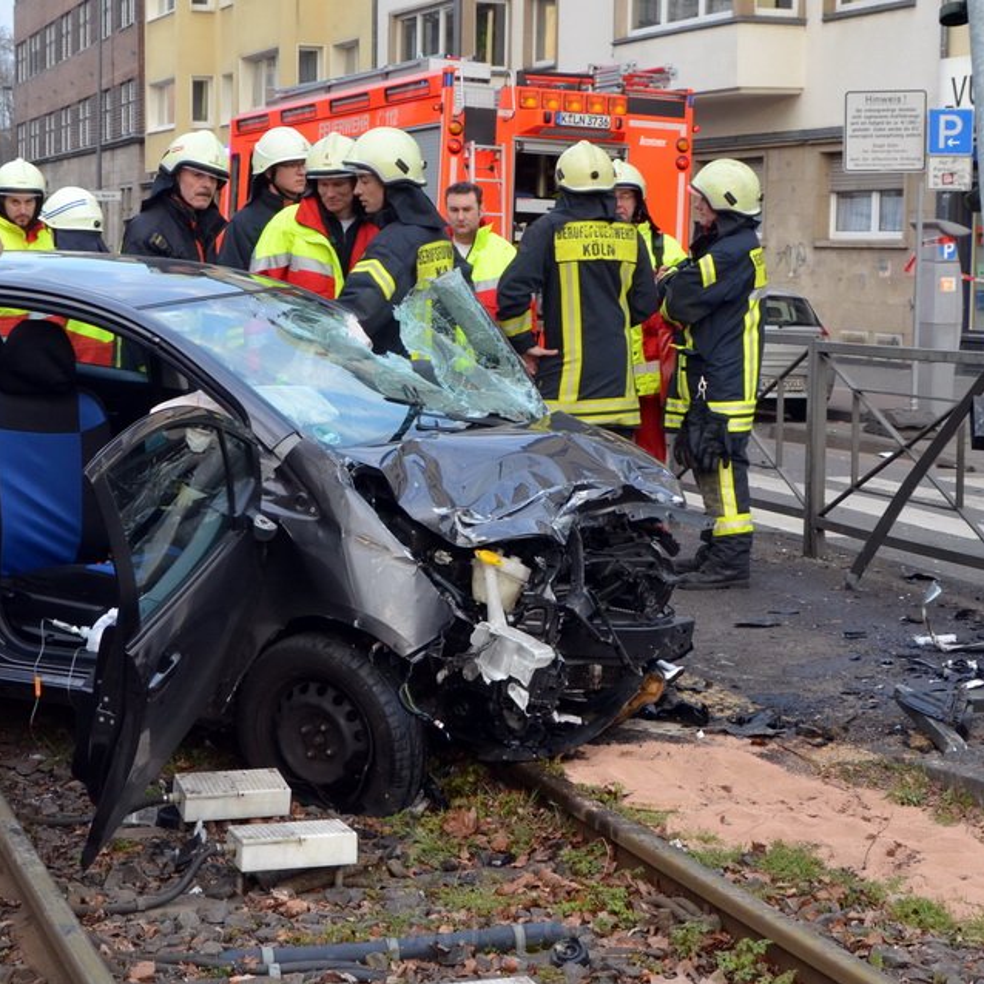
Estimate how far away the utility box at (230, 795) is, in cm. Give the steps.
Edges: (171, 799), (291, 792)
Actual size ≈ 34.9 cm
Apparent size = √((291 - 171)² + (799 - 792)²) = 120 px
Focal length ≈ 1860 px
Distance from the camera = focal length × actual size / apparent size = 1860 × 34.9 / 120 = 541.0 cm
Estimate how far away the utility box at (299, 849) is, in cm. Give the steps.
Edges: (228, 849), (358, 840)
Actual size ≈ 35.4 cm
Apparent size = √((358 - 228)² + (849 - 840)²) = 130 px
Distance from the camera = focal length × actual size / apparent size = 1860 × 35.4 / 130 = 506.5 cm
